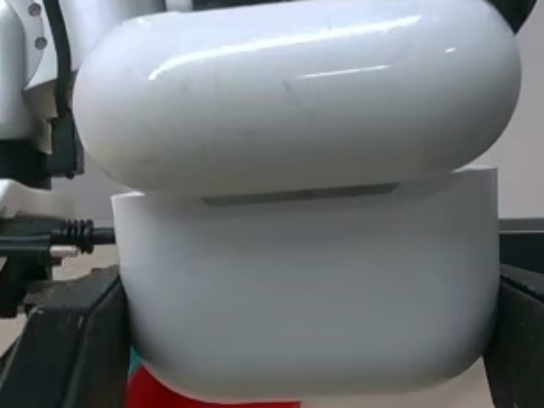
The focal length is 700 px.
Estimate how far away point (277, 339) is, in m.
0.09
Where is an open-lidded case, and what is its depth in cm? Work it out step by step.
Position in the image: (305, 204)
Endpoints: (288, 6), (329, 392)
Span in the image = sqrt((329 - 288)^2 + (392 - 6)^2) = 388 px
Real span: about 4.7 cm
Distance from the camera = focal length * real span / span in the image = 700 * 4.7 / 388 = 8.5 cm
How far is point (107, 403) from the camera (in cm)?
8.3
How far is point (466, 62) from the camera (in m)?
0.07
